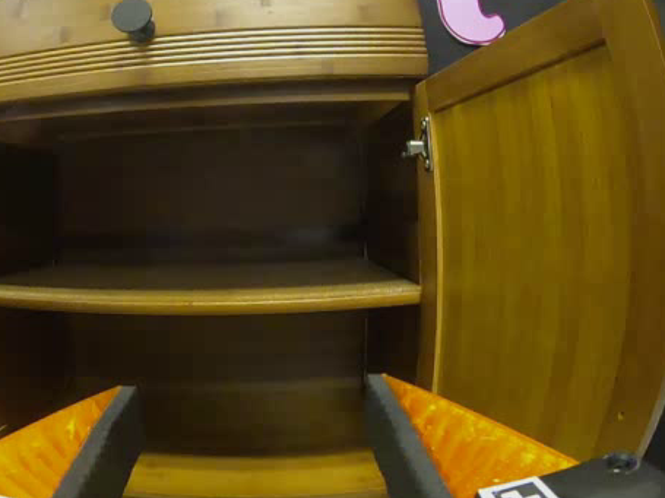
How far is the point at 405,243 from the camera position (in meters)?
0.536

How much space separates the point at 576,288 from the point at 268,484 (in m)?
0.510

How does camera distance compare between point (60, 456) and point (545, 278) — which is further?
point (545, 278)

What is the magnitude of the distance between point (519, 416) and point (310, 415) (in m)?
0.546

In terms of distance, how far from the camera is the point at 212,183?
764mm

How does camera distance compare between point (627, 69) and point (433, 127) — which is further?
point (433, 127)

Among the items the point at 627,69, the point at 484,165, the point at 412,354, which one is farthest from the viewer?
the point at 412,354

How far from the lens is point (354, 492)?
21.78 inches

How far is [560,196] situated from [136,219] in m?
0.684

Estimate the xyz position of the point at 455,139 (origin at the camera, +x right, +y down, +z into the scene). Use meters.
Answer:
(0.106, -0.101, 0.378)

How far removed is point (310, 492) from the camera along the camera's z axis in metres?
0.545

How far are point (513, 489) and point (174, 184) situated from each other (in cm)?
76.3

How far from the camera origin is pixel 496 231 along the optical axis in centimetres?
33.5

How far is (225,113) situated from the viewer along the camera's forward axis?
482 mm

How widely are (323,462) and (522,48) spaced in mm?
630

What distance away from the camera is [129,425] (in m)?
0.130

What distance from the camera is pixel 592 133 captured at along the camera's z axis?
22.1 centimetres

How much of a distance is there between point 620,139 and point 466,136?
0.169m

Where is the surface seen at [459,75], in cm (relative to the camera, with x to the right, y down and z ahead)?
(10.7, -15.2, 34.3)

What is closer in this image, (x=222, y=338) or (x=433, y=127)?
(x=433, y=127)

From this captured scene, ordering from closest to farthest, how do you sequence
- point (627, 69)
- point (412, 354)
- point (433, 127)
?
point (627, 69)
point (433, 127)
point (412, 354)

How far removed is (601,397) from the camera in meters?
0.221

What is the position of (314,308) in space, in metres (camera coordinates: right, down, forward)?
(-0.016, 0.069, 0.469)
